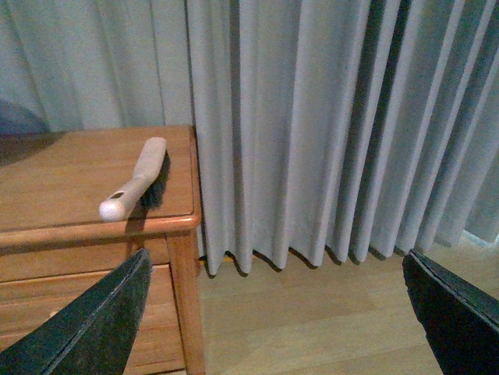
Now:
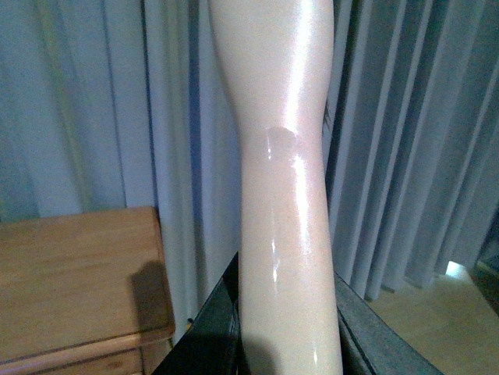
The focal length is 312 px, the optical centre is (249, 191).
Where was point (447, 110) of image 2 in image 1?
out of view
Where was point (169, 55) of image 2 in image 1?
out of view
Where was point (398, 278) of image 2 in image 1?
[456, 232]
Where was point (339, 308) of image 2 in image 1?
on the gripper
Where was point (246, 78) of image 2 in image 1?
out of view
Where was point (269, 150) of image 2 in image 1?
out of view
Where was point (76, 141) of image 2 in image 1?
[115, 50]
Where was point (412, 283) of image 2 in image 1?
[472, 243]
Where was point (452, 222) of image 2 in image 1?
out of view
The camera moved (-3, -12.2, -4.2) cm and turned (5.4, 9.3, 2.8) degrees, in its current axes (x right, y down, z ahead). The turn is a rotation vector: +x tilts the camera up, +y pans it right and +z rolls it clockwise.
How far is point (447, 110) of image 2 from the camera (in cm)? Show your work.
In image 1: out of view, so can't triangulate
Depth ≈ 92.0 cm
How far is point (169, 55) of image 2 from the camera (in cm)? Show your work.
In image 1: out of view, so can't triangulate
Depth ≈ 65.9 cm
